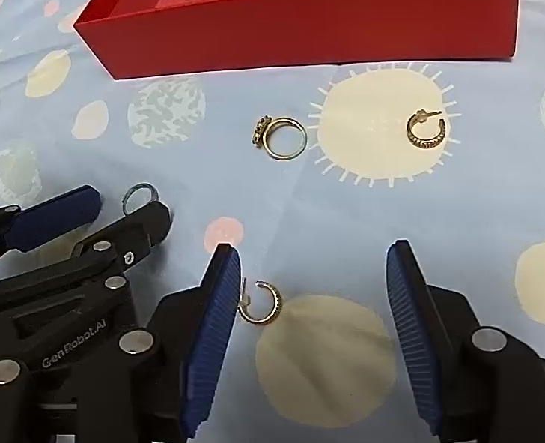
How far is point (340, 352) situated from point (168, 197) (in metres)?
0.11

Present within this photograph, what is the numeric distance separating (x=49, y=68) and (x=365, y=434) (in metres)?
0.32

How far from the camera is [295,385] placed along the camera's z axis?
16.3 centimetres

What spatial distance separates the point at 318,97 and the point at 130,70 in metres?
0.12

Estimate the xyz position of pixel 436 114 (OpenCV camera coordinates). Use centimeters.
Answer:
(7.3, -4.6, 19.2)

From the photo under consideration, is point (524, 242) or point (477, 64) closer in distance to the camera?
point (524, 242)

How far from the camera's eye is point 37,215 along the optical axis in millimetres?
197

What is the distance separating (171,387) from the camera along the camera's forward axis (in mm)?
78

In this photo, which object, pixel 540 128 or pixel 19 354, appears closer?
pixel 19 354

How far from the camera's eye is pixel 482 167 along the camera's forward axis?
17.5 cm

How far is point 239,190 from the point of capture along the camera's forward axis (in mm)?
209

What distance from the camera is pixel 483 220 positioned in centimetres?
16.6

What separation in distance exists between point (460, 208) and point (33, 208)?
0.617 ft

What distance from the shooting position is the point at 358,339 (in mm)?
163

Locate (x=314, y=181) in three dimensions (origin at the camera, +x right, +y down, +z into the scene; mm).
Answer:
(18, -17, 199)

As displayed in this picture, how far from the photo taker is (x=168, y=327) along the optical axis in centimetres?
9.3

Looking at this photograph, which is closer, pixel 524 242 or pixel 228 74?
pixel 524 242
